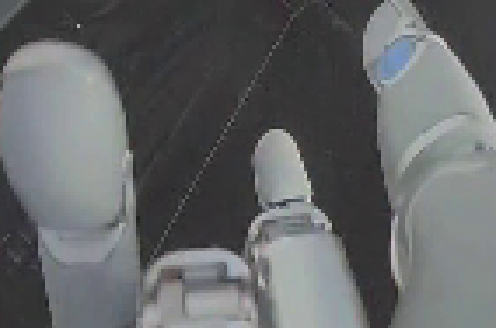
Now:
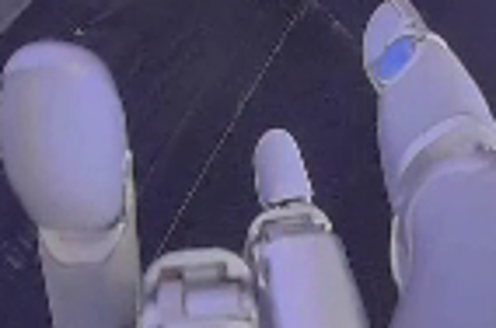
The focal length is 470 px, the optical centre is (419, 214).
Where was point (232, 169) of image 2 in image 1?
[232, 166]
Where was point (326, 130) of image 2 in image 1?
[326, 129]
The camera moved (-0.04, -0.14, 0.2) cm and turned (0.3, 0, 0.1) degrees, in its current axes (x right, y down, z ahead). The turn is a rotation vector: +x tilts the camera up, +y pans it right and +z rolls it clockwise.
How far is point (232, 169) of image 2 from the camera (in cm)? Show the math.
Same point in image 1: (232, 166)
Lens distortion: too large to triangulate
Estimated depth: about 77.9 cm
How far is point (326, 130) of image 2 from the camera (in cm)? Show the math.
Same point in image 1: (326, 129)
Lens distortion: too large to triangulate
Estimated depth: about 91.4 cm
